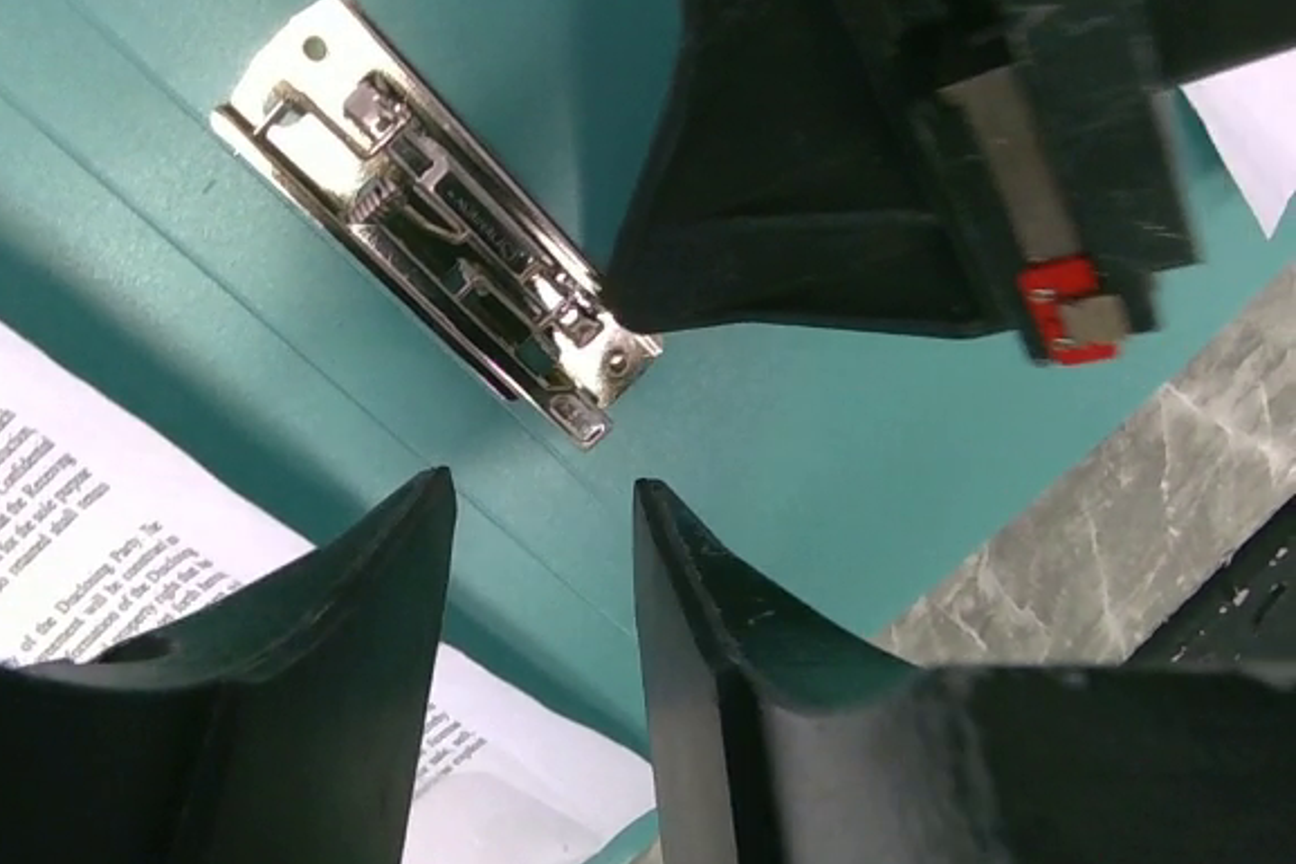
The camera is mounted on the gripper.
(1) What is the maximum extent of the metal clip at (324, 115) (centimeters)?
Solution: approximately 9.9 centimeters
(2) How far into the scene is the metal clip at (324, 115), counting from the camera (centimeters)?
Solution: approximately 16.8 centimeters
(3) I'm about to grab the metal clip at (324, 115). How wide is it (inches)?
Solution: approximately 1.3 inches
